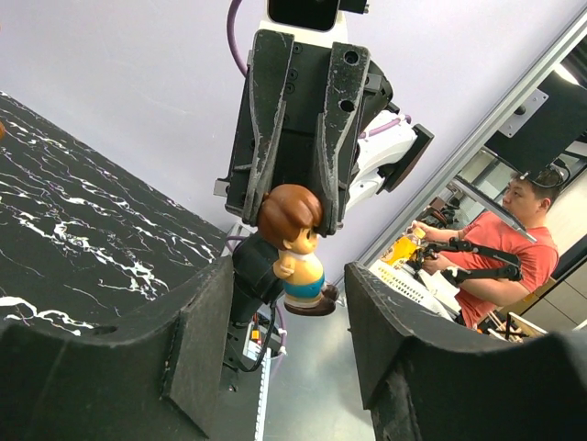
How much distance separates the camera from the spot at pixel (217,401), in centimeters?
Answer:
40.9 centimeters
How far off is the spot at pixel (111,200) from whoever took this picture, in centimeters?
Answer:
59.2 centimeters
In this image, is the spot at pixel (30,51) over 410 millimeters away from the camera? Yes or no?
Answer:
yes
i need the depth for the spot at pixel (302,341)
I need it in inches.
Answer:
24.2 inches
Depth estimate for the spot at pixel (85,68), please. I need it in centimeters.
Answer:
68.0 centimeters
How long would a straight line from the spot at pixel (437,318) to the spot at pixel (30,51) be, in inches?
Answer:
33.9 inches
